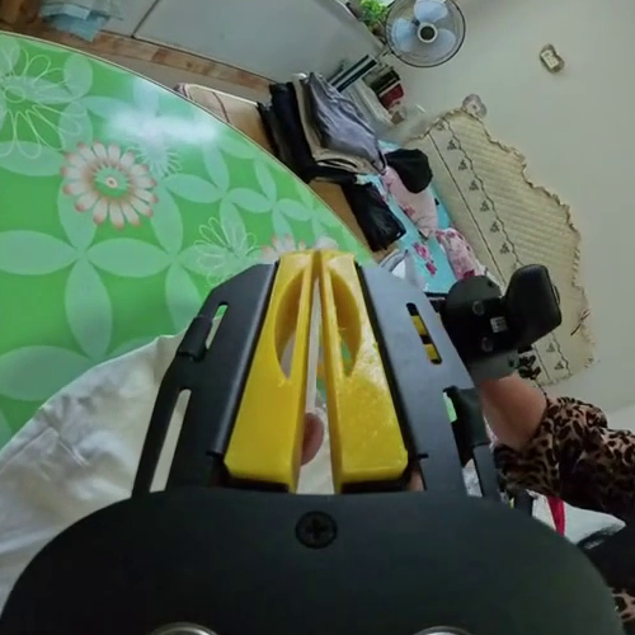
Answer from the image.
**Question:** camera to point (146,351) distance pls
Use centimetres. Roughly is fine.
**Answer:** 19 centimetres

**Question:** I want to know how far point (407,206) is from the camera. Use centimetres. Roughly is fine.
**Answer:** 146 centimetres

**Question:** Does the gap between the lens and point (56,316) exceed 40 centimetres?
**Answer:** no

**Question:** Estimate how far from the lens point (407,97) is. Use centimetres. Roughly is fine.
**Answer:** 202 centimetres

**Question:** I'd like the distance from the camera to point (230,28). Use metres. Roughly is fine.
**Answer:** 1.19 metres

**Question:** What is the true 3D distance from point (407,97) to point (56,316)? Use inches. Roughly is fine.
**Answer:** 97 inches

